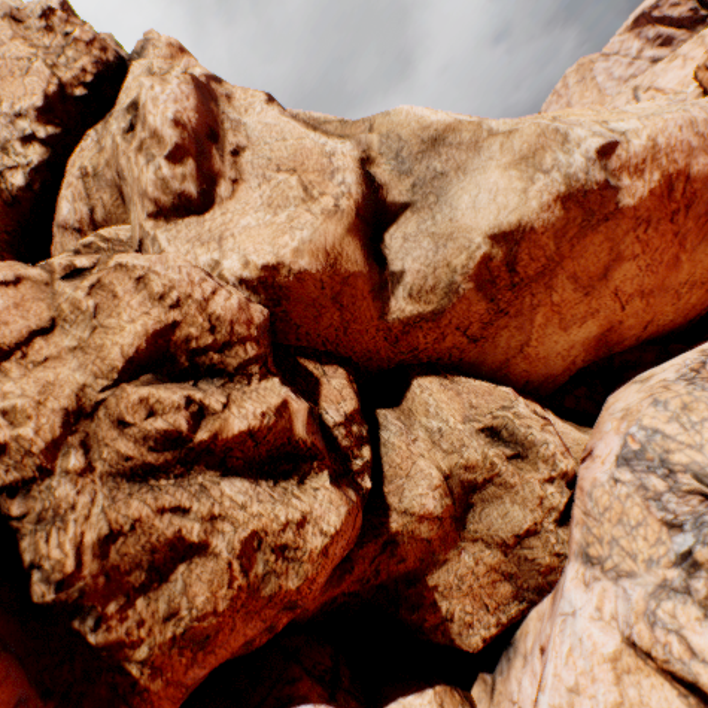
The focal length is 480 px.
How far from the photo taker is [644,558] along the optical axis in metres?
6.80

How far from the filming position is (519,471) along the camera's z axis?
8772 millimetres

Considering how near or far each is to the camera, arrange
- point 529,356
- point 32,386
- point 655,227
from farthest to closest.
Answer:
point 529,356 → point 655,227 → point 32,386

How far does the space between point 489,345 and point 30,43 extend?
14.7 m

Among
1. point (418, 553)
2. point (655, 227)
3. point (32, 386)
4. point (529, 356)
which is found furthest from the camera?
point (529, 356)

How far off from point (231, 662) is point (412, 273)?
9549 mm

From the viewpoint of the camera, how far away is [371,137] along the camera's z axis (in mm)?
8783

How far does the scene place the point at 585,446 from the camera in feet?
30.5

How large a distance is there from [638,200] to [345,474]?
253 inches

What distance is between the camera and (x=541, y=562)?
9044mm

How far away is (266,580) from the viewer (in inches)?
285

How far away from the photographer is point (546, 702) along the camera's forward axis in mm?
6409

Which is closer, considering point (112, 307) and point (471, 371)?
point (112, 307)

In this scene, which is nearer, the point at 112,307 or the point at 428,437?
the point at 112,307

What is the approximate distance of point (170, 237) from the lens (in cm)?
827

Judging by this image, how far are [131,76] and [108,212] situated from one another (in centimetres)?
395

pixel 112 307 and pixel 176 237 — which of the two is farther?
pixel 176 237

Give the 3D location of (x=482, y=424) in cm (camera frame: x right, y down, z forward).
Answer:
(240, 132, 902)

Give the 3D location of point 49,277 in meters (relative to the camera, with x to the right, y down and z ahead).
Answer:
(-4.63, -1.16, 7.15)

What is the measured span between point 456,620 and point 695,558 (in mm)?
5127

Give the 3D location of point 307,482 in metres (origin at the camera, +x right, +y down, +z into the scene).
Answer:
(-0.75, 2.05, 7.60)

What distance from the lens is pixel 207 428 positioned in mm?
6771

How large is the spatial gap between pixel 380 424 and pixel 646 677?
5299 mm
